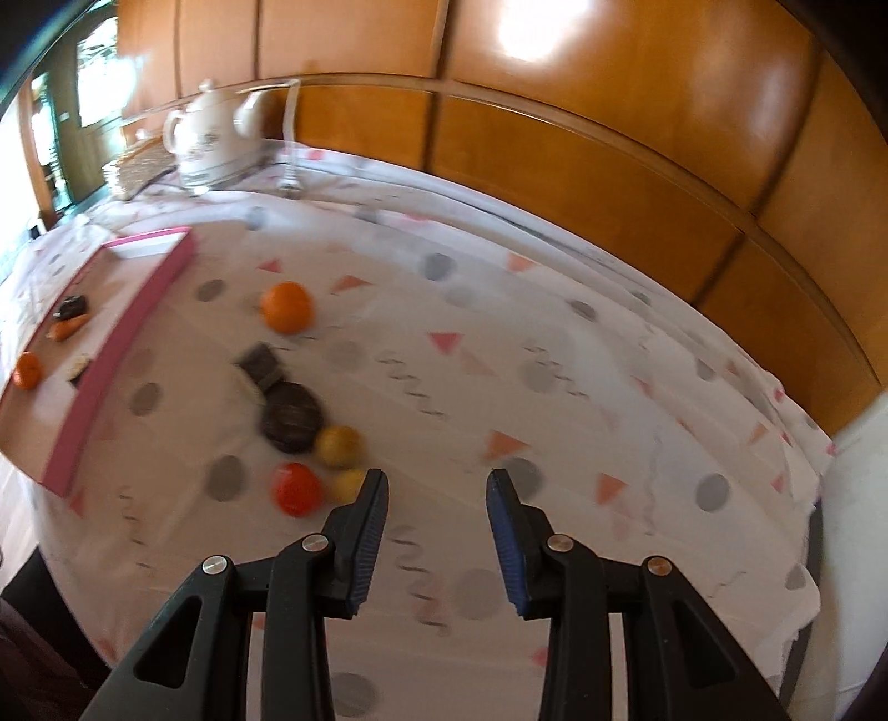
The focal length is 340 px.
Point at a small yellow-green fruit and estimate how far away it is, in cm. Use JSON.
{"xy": [337, 446], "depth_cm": 18.4}
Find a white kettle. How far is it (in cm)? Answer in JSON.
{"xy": [214, 141], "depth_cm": 32.3}
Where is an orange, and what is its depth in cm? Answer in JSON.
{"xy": [288, 306], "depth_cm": 22.6}
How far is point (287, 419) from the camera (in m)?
0.19
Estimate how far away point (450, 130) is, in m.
0.33
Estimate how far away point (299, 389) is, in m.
0.20
